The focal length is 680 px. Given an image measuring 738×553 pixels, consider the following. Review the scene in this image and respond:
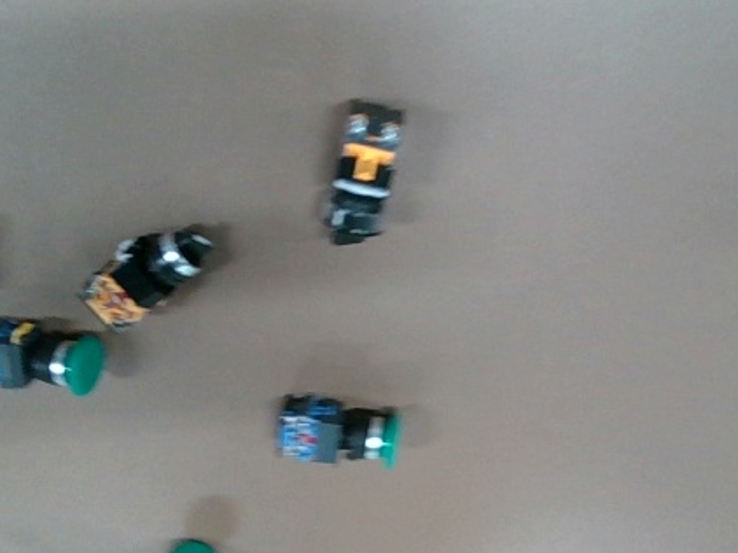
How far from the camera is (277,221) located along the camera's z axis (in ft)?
1.336

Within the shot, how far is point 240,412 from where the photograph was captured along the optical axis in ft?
1.515

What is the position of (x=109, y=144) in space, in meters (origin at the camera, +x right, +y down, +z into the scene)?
(-0.144, -0.073, 0.394)

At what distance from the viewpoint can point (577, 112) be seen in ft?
1.227

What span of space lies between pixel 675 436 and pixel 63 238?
1.384ft

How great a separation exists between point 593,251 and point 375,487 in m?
0.228

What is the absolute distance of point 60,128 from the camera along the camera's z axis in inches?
15.42

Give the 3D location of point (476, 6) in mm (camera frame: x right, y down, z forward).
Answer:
(56, -138, 356)

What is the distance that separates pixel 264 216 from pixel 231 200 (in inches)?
0.81

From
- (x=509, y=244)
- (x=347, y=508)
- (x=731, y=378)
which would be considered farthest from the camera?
(x=347, y=508)

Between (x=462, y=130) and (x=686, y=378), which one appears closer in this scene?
(x=462, y=130)

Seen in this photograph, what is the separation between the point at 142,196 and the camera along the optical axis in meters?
0.405

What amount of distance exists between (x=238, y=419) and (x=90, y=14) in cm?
25.7

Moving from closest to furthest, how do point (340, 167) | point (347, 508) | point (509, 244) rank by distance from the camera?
1. point (340, 167)
2. point (509, 244)
3. point (347, 508)

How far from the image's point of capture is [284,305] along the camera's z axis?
1.406 ft

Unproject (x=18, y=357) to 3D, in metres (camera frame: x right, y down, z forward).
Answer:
(-0.211, 0.050, 0.418)

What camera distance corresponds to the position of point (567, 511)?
1.598ft

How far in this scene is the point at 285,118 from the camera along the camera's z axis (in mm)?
383

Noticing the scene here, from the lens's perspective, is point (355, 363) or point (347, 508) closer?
point (355, 363)

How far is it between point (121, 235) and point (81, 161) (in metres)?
0.046

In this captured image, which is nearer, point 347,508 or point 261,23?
point 261,23

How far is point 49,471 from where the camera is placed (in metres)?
0.490

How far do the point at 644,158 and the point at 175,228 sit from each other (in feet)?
0.901
